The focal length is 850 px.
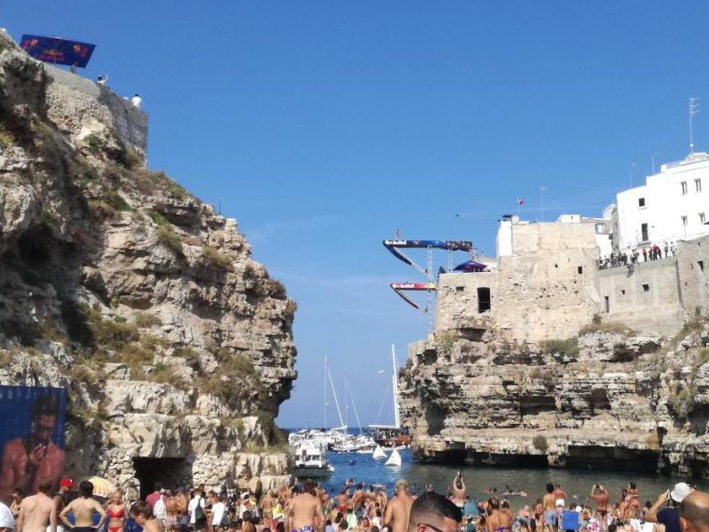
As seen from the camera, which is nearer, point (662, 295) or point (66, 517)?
point (66, 517)

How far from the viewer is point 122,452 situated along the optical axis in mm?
21545

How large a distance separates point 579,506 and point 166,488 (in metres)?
11.2

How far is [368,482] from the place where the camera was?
53673mm

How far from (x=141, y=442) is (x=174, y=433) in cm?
105

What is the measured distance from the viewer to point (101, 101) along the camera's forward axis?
39.4 metres

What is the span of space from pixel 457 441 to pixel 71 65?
111 ft

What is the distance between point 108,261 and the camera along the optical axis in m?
28.0

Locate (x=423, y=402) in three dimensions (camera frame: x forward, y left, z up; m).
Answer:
(62.64, -5.09, -9.87)

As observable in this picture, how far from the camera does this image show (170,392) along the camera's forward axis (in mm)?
23813

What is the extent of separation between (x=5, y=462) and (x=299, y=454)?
166ft

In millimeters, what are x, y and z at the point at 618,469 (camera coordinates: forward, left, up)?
(50466, -15681, -12036)

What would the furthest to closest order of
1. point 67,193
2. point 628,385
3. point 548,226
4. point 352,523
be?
1. point 548,226
2. point 628,385
3. point 67,193
4. point 352,523

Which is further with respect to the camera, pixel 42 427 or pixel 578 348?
pixel 578 348

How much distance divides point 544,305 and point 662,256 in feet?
29.3

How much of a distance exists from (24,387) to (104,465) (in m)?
4.08

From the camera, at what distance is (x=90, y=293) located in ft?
88.0

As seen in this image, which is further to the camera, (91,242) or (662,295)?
(662,295)

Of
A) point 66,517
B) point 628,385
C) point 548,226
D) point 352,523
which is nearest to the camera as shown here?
point 66,517

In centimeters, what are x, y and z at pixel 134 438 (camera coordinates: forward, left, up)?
(2207, 546, -428)

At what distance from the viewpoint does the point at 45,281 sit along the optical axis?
83.6 ft

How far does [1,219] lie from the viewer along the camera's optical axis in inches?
853

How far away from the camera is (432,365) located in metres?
59.4
